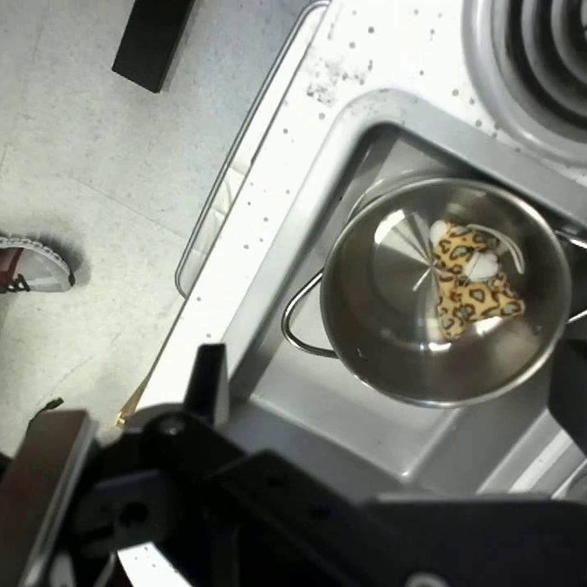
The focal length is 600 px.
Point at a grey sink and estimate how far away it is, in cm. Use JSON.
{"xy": [330, 425], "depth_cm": 40.5}
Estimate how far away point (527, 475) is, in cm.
34.8
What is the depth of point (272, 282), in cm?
32.6
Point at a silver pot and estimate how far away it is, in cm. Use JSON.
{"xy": [391, 359], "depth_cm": 34.1}
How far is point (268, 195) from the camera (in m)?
0.310
